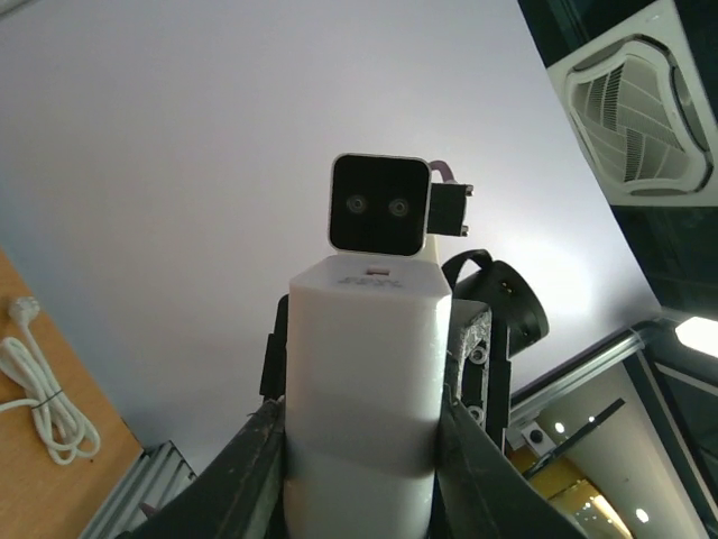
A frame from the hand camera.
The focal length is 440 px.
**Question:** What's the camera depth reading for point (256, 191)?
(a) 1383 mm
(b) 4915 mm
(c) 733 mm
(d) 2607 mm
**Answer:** (c)

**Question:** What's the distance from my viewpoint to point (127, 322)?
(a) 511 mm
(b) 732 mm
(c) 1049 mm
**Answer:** (b)

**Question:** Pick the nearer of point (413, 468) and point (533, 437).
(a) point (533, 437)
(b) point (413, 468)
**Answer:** (b)

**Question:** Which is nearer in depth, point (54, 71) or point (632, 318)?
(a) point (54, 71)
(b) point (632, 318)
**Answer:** (a)

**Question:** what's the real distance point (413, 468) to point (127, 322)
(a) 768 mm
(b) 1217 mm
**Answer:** (a)

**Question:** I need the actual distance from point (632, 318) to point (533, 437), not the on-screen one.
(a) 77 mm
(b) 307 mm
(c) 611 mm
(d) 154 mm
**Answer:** (b)

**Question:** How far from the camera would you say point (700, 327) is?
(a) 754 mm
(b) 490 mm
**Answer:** (a)

